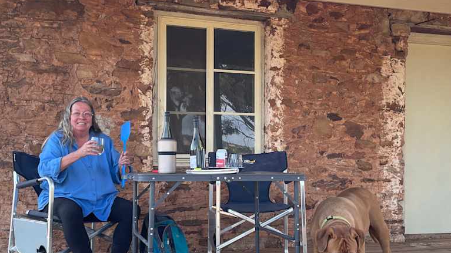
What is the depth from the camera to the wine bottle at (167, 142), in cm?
320.7
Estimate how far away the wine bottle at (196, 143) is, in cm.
336.4
